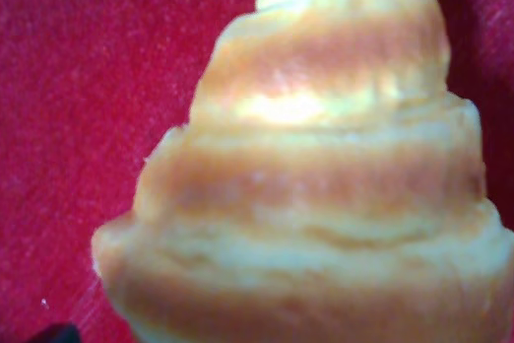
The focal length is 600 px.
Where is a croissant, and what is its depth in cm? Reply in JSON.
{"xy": [312, 229], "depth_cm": 9.7}
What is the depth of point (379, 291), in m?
0.098
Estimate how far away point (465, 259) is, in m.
0.104
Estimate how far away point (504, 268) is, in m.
0.110
